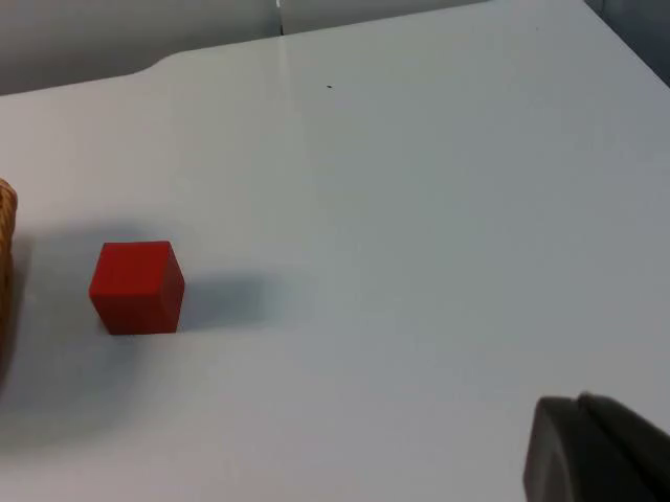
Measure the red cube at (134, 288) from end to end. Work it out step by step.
Physical size ≈ 7.2 cm
Opposite edges: (89, 288), (183, 288)
Apparent size = 183 - 89 = 94 px
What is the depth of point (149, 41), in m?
0.758
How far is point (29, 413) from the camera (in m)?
0.445
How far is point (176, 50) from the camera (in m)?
0.772
